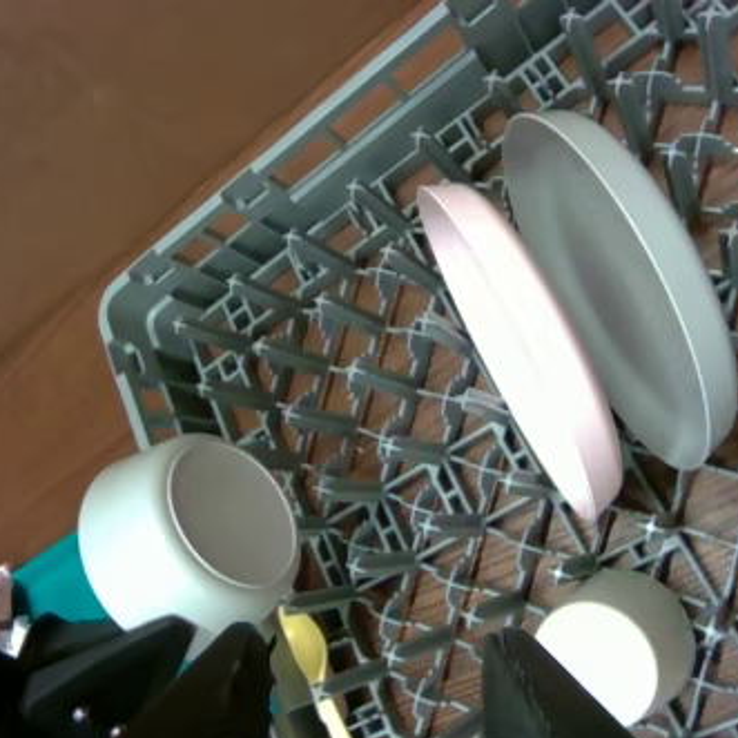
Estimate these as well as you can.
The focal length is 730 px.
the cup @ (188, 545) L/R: Left.
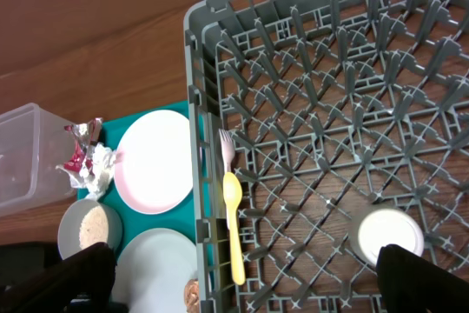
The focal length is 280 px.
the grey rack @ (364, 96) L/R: Right.
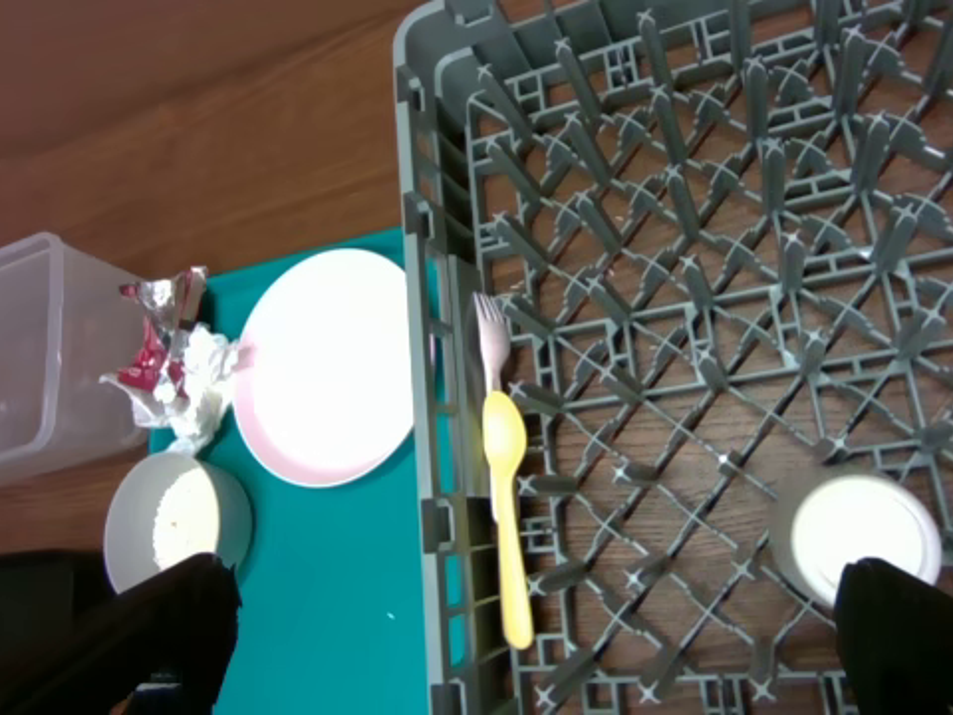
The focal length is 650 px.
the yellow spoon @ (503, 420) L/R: Left.
